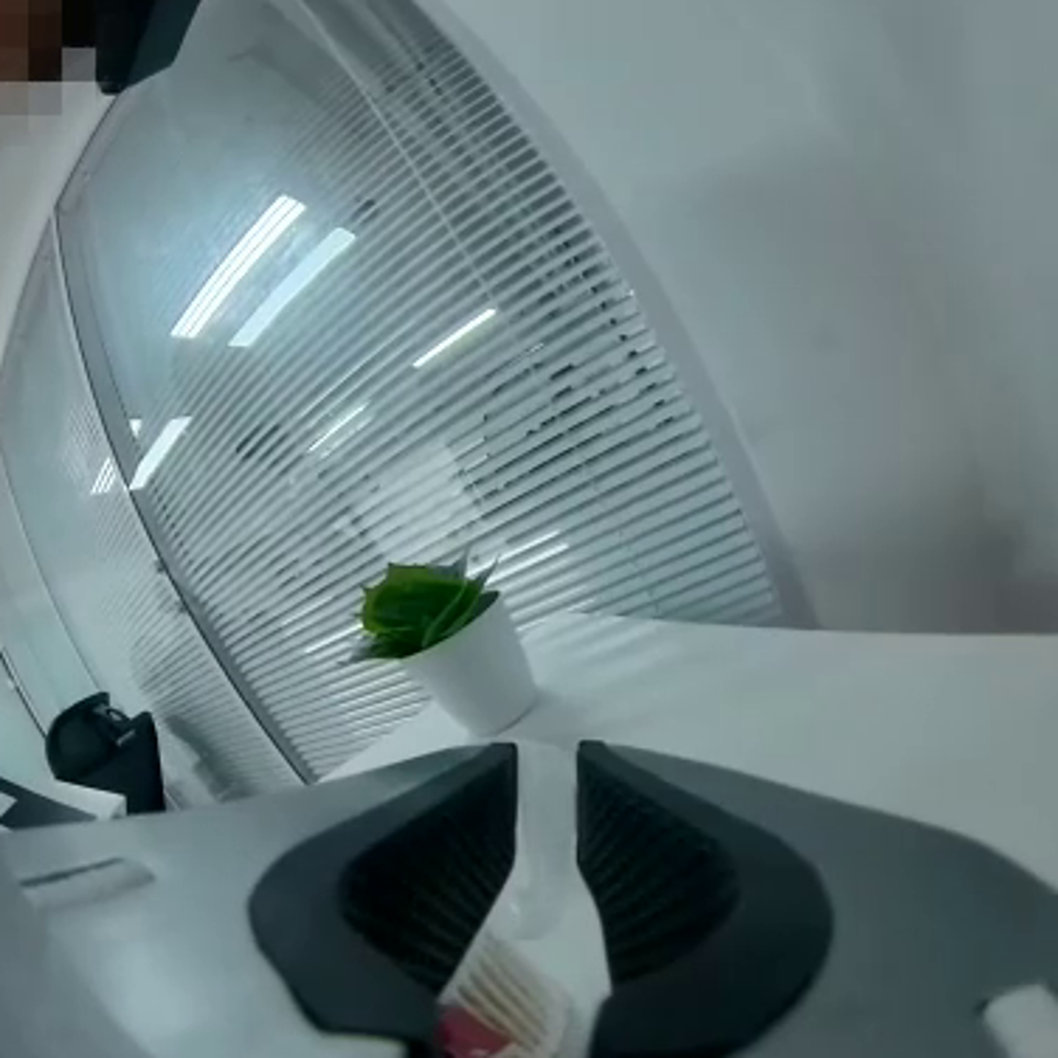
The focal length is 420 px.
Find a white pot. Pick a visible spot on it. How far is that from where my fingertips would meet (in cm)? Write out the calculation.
Where the fingertips would meet: at (516, 730), depth: about 10.7 cm
White pot: at (479, 676), depth: about 33.7 cm
Forward = object depth - fingertip depth = 33.7 - 10.7 = 23.0 cm
Right of the fingertips: about -4.5 cm
Down from the fingertips: about 6.7 cm
Total distance = sqrt(forward^2 + right^2 + down^2) = sqrt(23.0^2 + (-4.5)^2 + 6.7^2) = 24.4 cm
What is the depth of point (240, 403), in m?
0.644
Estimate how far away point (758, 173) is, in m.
0.362
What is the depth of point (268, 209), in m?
0.539
